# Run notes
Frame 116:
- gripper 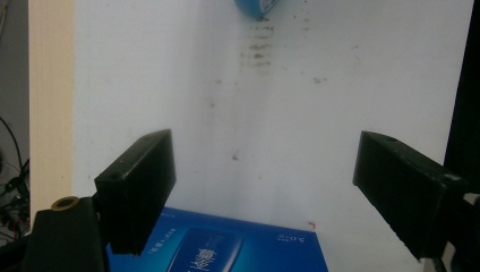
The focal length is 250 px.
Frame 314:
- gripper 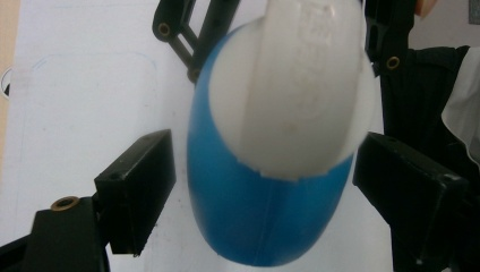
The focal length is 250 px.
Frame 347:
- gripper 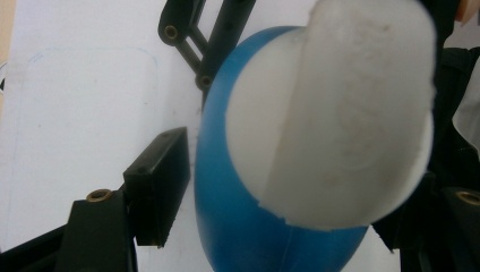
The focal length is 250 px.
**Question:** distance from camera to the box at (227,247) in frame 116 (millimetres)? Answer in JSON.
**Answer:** {"estimate_mm": 266}

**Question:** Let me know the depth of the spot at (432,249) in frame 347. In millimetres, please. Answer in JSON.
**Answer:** {"estimate_mm": 66}

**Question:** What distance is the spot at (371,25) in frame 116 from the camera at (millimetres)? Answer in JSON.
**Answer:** {"estimate_mm": 291}

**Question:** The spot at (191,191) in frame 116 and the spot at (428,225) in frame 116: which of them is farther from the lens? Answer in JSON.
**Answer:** {"estimate": "spot at (191,191) in frame 116"}

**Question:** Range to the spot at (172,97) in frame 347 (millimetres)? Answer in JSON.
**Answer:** {"estimate_mm": 316}

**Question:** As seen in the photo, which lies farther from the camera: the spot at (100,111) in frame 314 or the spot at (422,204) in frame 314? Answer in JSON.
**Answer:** {"estimate": "spot at (100,111) in frame 314"}

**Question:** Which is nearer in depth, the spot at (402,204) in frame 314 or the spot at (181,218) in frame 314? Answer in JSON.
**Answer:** {"estimate": "spot at (402,204) in frame 314"}

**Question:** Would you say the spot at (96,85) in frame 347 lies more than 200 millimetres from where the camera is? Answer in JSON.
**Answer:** {"estimate": true}

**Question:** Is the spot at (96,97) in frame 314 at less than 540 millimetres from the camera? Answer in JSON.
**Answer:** {"estimate": true}

